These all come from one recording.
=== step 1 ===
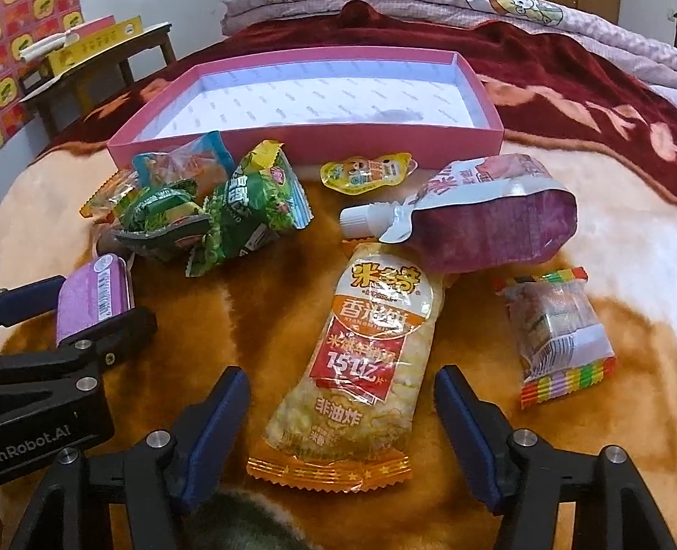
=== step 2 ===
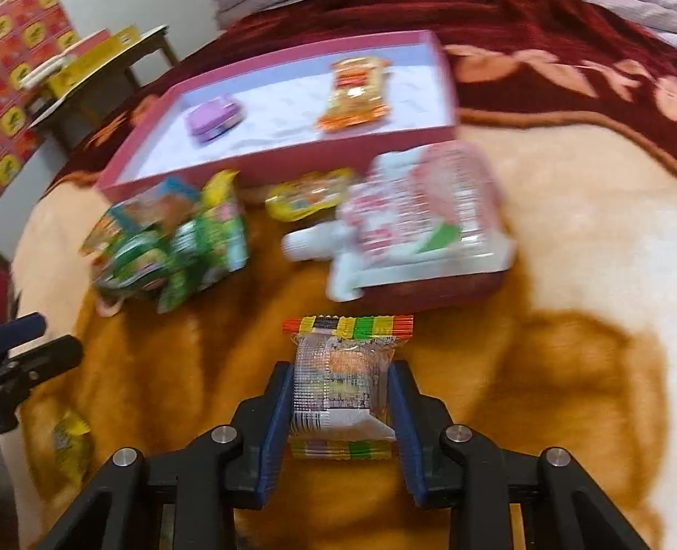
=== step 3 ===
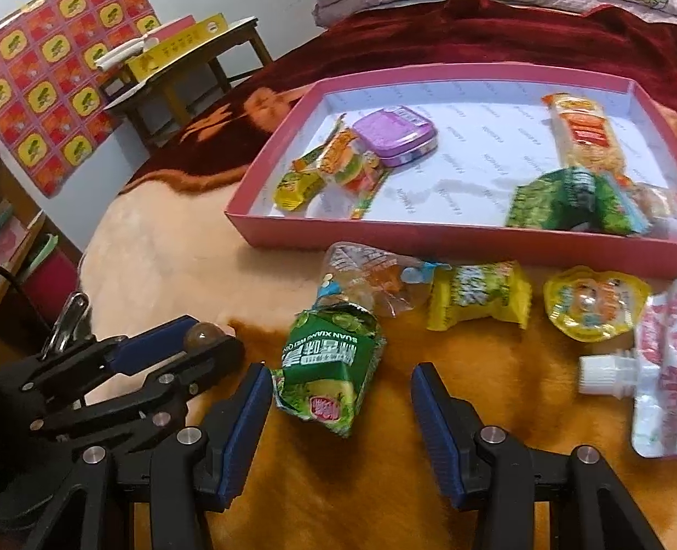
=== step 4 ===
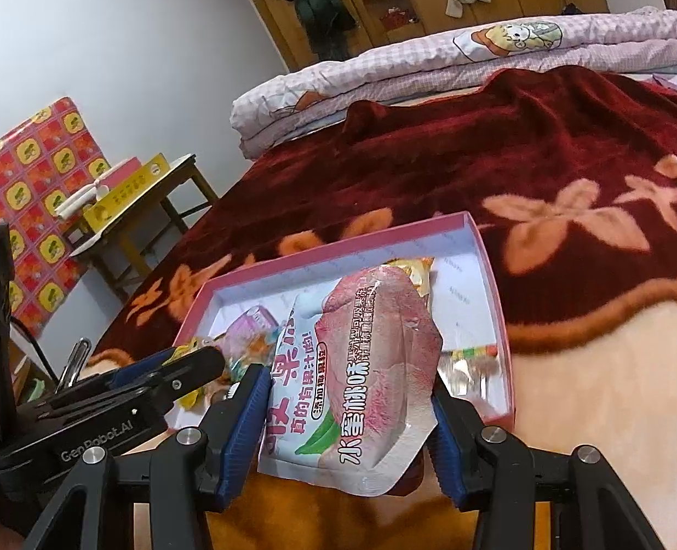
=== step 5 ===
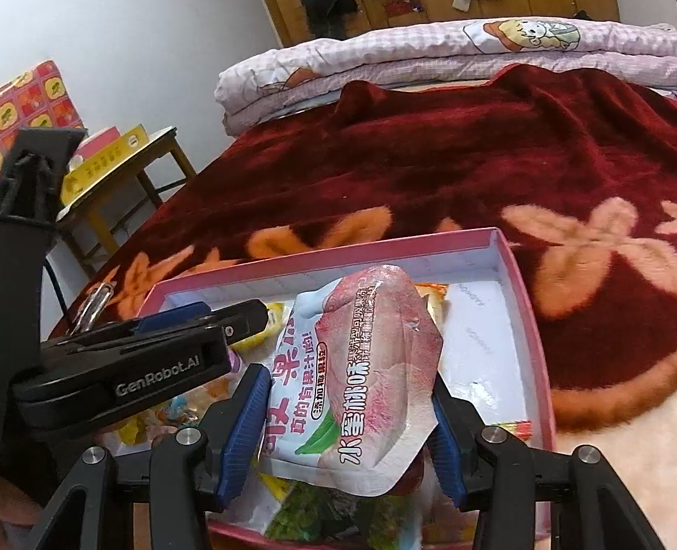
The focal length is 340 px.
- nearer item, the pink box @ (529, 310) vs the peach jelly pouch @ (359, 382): peach jelly pouch
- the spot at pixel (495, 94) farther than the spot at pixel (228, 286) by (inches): 11.0
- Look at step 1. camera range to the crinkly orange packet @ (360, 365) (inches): 4.0
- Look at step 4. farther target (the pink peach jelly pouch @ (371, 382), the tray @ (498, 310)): tray
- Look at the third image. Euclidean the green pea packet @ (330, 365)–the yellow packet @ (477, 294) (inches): 2.6
